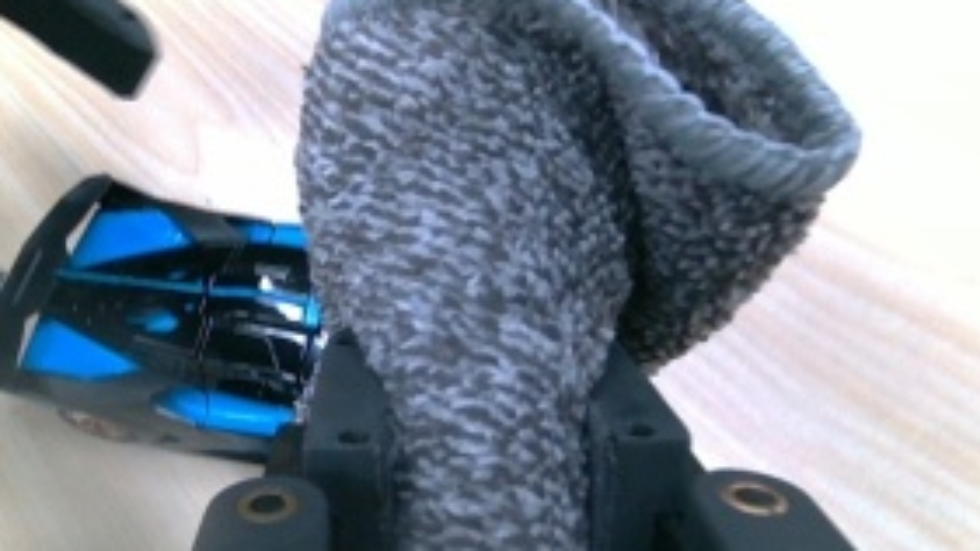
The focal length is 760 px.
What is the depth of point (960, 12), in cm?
24.1
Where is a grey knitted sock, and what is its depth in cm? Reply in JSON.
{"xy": [580, 141], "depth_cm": 8.6}
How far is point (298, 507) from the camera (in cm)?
6.9
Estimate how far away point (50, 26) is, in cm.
19.0
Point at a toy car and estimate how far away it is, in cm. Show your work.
Location: (155, 329)
Opposite edges: (130, 439), (186, 208)
Apparent size = sqrt((186 - 130)**2 + (439 - 208)**2) = 238 px
Physical size ~ 6.4 cm
Distance = focal length * physical size / apparent size = 760 * 6.4 / 238 = 20.4 cm
